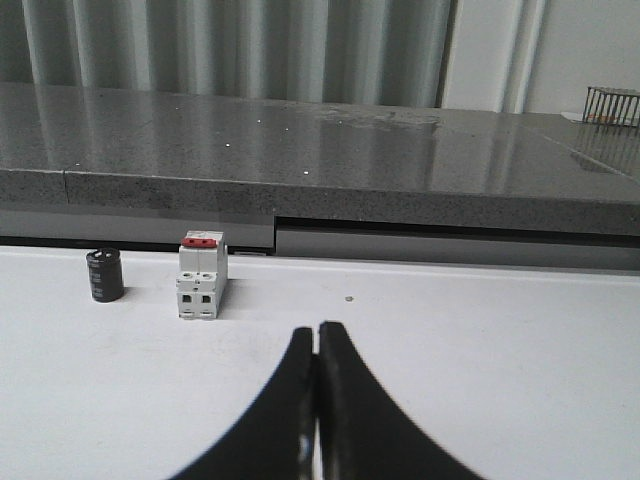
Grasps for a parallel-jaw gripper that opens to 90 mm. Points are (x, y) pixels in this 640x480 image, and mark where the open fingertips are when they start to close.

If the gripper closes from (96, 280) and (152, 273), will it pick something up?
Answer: No

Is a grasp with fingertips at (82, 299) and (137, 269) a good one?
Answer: Yes

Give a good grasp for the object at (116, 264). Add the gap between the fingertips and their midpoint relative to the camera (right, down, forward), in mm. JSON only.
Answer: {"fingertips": [[77, 286], [134, 278]], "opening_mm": 52, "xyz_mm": [-207, 53, 488]}

